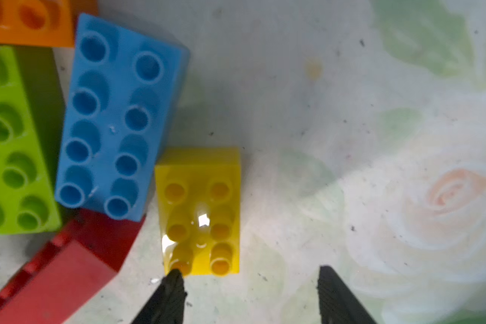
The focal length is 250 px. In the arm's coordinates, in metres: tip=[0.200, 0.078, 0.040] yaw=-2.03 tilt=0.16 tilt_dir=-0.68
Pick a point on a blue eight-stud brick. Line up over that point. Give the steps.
Blue eight-stud brick: at (118, 119)
Where the gripper would land: (244, 221)
Offset right in the picture ≈ -0.045 m
Offset up in the picture ≈ 0.055 m
Picture right, in the arm's axes = (cos(yaw), sin(yaw)) = (cos(-2.03), sin(-2.03)) = (-0.443, -0.896)
Picture up, in the arm's axes = (-sin(yaw), cos(yaw)) = (0.896, -0.443)
Move = offset right × picture right + offset up × picture up = -0.045 × (-0.443, -0.896) + 0.055 × (0.896, -0.443) = (0.069, 0.016) m
New position = tip + move = (0.200, 0.078) + (0.069, 0.016) = (0.269, 0.094) m
Length of the move = √(0.069² + 0.016²) = 0.071 m
Lined up already (within 0.02 m)? 0.071 ≥ 0.02, so no
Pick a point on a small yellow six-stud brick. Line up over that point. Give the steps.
Small yellow six-stud brick: at (199, 213)
Where the gripper would land: (244, 221)
Offset right in the picture ≈ -0.019 m
Offset up in the picture ≈ 0.018 m
Picture right, in the arm's axes = (cos(yaw), sin(yaw)) = (cos(-2.03), sin(-2.03)) = (-0.443, -0.896)
Picture up, in the arm's axes = (-sin(yaw), cos(yaw)) = (0.896, -0.443)
Move = offset right × picture right + offset up × picture up = -0.019 × (-0.443, -0.896) + 0.018 × (0.896, -0.443) = (0.025, 0.009) m
New position = tip + move = (0.200, 0.078) + (0.025, 0.009) = (0.225, 0.087) m
Length of the move = √(0.025² + 0.009²) = 0.027 m
Lined up already (within 0.02 m)? 0.027 ≥ 0.02, so no
